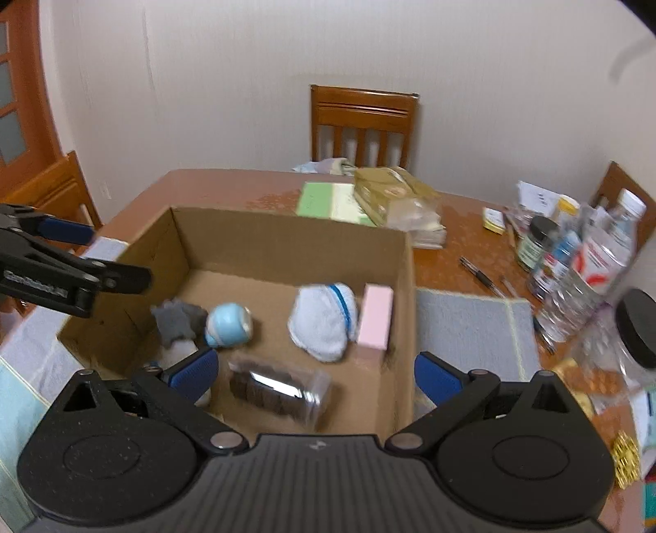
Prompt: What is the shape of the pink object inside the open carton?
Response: A rectangular block

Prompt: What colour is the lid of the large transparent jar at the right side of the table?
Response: Black

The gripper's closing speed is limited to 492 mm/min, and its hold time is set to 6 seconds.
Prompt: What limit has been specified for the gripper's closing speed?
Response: The gripper's closing speed is limited to 492 mm/min.

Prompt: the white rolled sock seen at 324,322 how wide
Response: It measures about 73 mm.

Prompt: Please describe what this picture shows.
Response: An open cardboard box holding rolled fabric items, a pink box and a clear container of dark contents sits on a cluttered wooden dining table, with black robotic gripper parts in the foreground and at the left.

